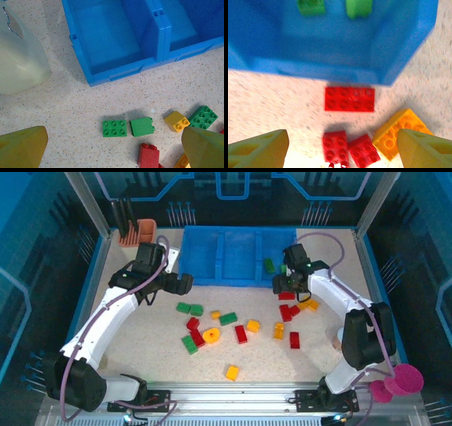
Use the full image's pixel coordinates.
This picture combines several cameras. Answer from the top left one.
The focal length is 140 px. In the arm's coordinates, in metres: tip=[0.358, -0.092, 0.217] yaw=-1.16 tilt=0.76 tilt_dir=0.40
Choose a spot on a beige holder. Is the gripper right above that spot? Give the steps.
Beige holder: at (21, 59)
Going straight down, the gripper lands at: (113, 127)
Gap right in the image ≈ -0.148 m
Gap up in the image ≈ 0.103 m
Image right, in the arm's axes = (cos(yaw), sin(yaw)) = (cos(-1.16), sin(-1.16)) = (0.399, -0.917)
Image up, in the arm's axes = (-sin(yaw), cos(yaw)) = (0.917, 0.399)
Move = gap right × image right + gap up × image up = -0.148 × (0.399, -0.917) + 0.103 × (0.917, 0.399) = (0.035, 0.177) m
Goal = tip + move = (0.358, -0.092) + (0.035, 0.177) = (0.393, 0.085) m
Length of the move = √(0.035² + 0.177²) = 0.180 m
Lined up (within 0.02 m)? 0.180 ≥ 0.02, so no
